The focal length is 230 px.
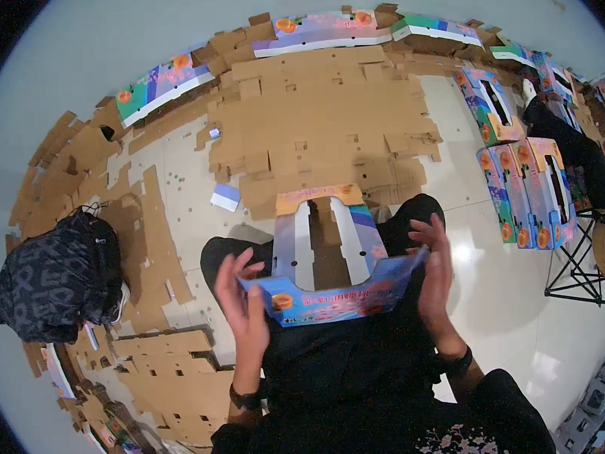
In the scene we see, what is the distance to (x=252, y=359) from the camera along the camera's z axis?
312 millimetres

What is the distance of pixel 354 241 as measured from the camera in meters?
0.515

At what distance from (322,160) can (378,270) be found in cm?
48.7

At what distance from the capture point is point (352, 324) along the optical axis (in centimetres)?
44.0

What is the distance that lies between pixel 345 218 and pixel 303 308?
0.272m

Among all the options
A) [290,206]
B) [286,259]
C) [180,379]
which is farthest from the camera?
[180,379]

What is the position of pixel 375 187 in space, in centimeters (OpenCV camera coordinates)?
(23.7, -13.1, 73.6)

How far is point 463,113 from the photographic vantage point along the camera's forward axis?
774 mm

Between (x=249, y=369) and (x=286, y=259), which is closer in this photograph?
(x=249, y=369)

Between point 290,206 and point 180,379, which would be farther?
point 180,379

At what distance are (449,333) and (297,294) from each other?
264 millimetres

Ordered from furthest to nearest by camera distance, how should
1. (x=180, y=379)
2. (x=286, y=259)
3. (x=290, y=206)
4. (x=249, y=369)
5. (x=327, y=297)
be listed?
(x=180, y=379)
(x=290, y=206)
(x=286, y=259)
(x=327, y=297)
(x=249, y=369)

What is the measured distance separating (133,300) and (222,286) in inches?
32.40

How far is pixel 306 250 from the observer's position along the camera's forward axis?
0.517 meters

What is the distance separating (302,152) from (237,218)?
12.53 inches

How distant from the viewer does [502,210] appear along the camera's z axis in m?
0.683

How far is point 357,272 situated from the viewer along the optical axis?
44.7 cm

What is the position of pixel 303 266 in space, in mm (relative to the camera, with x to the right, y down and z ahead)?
(1, 82, 483)

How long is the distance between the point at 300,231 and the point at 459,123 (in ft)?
2.779

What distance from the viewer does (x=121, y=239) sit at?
815 mm

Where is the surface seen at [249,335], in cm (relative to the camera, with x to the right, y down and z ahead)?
(-8.0, 15.8, 31.0)

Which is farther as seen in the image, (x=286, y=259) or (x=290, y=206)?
(x=290, y=206)

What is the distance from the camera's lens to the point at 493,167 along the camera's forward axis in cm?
66.9
